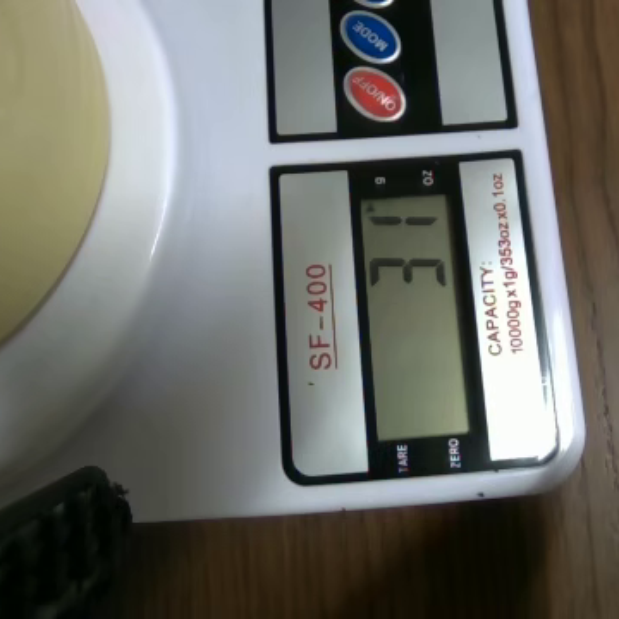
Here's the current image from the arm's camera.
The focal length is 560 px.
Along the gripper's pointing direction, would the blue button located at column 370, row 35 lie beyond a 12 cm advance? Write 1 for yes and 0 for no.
0
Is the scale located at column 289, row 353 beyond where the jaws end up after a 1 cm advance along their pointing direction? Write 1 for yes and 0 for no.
1
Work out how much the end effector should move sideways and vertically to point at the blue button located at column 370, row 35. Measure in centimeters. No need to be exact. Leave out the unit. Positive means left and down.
(+0, -7)
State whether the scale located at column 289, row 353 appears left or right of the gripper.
left
